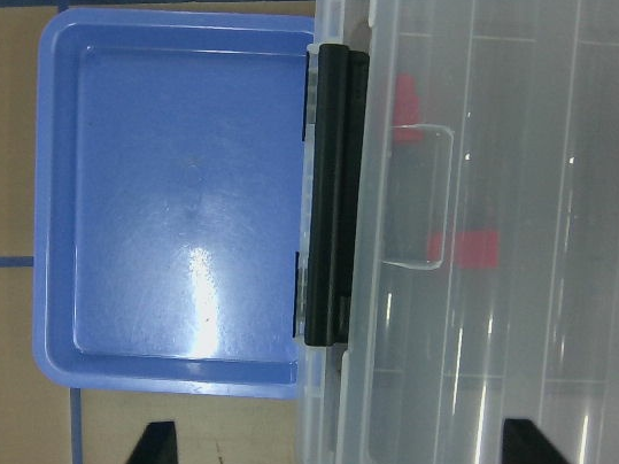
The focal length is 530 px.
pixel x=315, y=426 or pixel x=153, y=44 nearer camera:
pixel x=315, y=426
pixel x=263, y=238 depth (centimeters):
48.5
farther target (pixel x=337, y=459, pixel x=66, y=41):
pixel x=66, y=41
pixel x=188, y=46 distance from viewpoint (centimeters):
47.0
